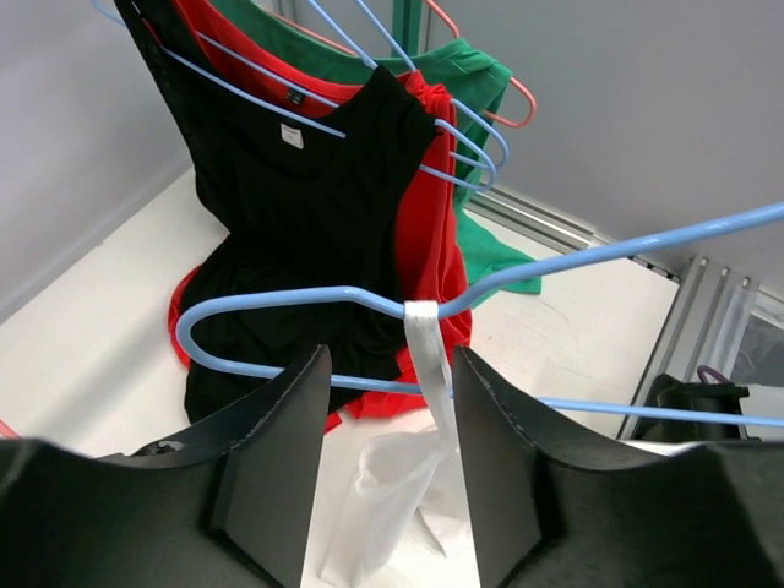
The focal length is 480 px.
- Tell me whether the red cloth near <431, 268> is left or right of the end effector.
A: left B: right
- B: right
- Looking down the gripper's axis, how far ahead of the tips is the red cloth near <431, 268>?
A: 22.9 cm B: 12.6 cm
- A: 22.9 cm
